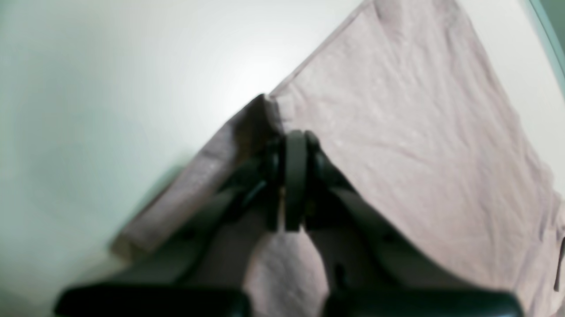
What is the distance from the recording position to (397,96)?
0.21 m

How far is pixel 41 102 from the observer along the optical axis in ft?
0.41

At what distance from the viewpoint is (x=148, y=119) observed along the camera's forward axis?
0.464ft

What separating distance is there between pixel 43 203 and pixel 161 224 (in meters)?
0.06

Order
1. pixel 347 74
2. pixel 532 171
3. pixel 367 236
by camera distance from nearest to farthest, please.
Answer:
pixel 367 236, pixel 347 74, pixel 532 171

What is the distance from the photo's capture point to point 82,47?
0.436ft

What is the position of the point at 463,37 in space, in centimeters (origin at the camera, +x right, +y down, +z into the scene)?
(20.3, -13.6, 26.3)

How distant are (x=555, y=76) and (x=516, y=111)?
14.6 centimetres

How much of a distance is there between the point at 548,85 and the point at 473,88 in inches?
7.55

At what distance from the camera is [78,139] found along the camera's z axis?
12.8 cm

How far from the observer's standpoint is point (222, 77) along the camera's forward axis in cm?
16.0

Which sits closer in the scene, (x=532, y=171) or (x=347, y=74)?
(x=347, y=74)

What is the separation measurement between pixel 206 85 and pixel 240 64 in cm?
2.9

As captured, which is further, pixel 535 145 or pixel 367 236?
pixel 535 145

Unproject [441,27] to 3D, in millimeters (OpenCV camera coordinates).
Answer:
(167, -139, 249)

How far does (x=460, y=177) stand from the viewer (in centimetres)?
24.2

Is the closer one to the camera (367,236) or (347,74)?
(367,236)

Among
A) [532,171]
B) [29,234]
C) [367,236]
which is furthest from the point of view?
[532,171]

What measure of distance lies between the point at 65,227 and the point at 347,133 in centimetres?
18.4

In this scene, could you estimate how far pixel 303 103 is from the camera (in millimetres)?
178

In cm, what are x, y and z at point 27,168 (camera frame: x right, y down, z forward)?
(-12.6, 0.5, 11.9)

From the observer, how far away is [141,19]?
0.15 m
